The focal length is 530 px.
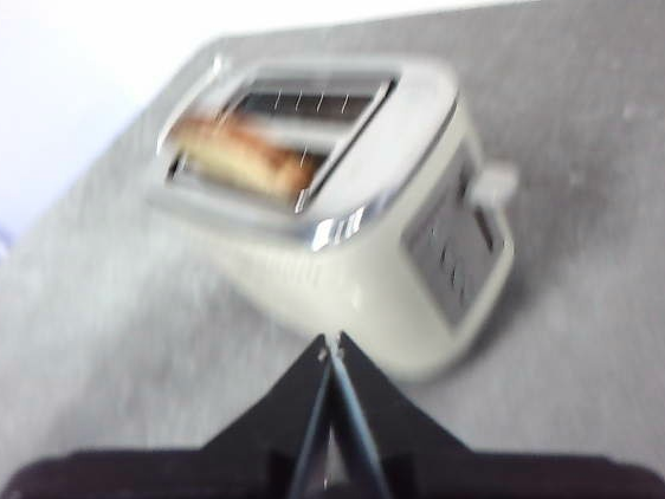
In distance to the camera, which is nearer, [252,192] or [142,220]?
[252,192]

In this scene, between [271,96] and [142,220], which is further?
[142,220]

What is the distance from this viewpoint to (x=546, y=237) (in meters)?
0.438

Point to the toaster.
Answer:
[418, 199]

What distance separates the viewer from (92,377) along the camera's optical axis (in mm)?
588

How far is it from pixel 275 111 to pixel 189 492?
36.5cm

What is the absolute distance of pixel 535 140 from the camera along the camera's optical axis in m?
0.511

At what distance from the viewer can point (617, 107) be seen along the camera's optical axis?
491mm

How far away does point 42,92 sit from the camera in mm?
1145

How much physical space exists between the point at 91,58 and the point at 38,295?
0.600m

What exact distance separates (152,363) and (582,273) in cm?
42.0

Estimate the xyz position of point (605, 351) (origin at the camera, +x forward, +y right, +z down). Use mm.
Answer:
(362, 183, 69)

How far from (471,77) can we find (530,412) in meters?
0.403

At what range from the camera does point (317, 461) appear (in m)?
0.100

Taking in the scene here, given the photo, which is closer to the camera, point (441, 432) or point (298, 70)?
point (441, 432)

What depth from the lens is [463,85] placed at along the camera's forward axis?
2.016 ft

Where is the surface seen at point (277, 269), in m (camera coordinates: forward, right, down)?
(0.354, -0.037, 0.013)

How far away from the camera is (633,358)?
351mm

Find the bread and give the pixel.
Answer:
[246, 157]
